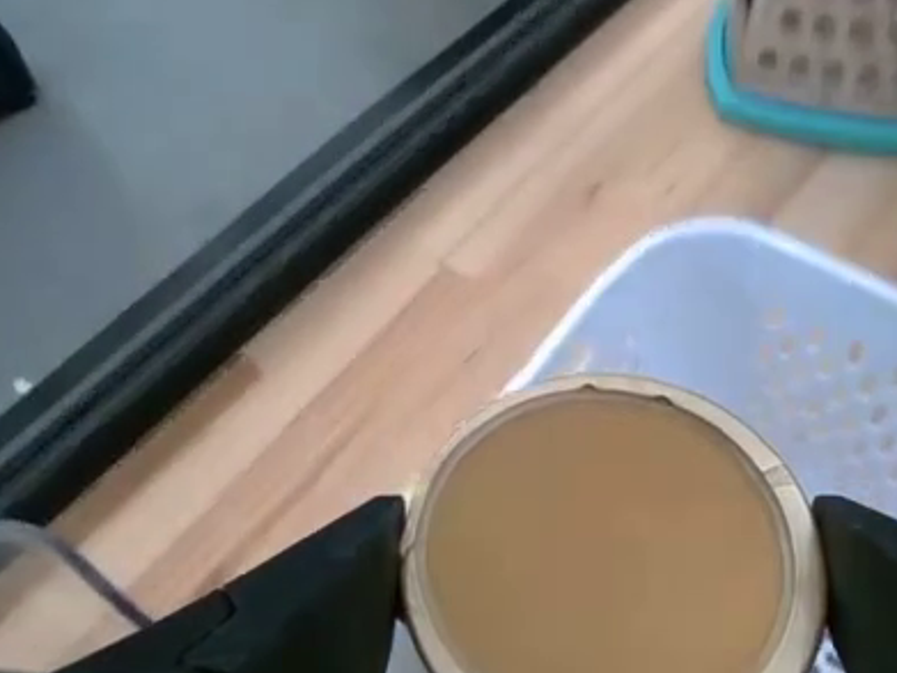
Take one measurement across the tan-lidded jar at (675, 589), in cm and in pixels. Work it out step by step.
True size ≈ 5.5 cm
Opposite edges: (404, 589), (824, 589)
Apparent size = 824 − 404 = 420 px
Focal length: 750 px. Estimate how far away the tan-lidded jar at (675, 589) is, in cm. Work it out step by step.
Distance = focal length × true size / apparent size = 750 × 5.5 / 420 = 9.8 cm
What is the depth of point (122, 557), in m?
0.246
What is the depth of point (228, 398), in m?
0.274
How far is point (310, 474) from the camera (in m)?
0.254
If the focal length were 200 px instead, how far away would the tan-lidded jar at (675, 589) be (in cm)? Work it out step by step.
Distance = focal length × true size / apparent size = 200 × 5.5 / 420 = 2.6 cm
